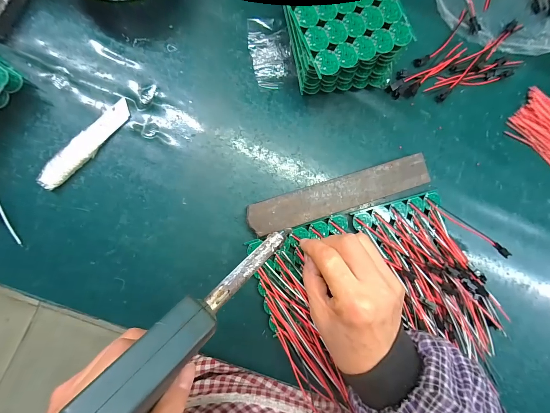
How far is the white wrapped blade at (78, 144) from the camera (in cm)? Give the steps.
Edge pixels: (39, 184), (128, 108)
True size: about 11.0 cm
Size in pixels = sqrt((128 - 39)^2 + (184 - 108)^2) = 117 px
Focal length: about 260 px
Depth = focal length * true size / size in pixels = 260 * 11.0 / 117 = 24.4 cm
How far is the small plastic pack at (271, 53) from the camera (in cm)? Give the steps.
Edge pixels: (262, 18), (277, 89)
True size: about 7.7 cm
Size in pixels = sqrt((277 - 262)^2 + (89 - 18)^2) = 73 px
Depth = focal length * true size / size in pixels = 260 * 7.7 / 73 = 27.4 cm
